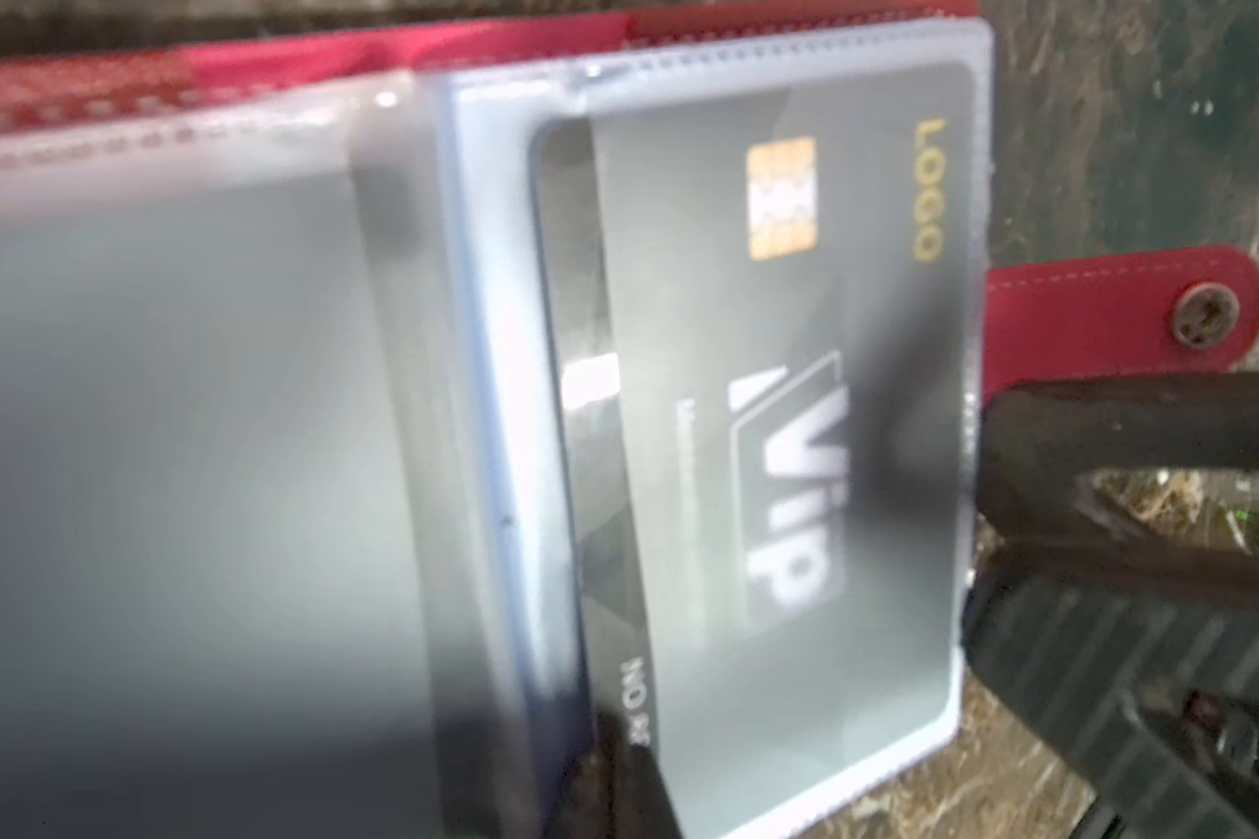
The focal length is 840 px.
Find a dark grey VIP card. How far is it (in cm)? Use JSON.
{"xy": [787, 233], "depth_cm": 8.7}
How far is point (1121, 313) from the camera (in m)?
0.120
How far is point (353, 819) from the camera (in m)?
0.074
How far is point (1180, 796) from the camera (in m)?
0.081
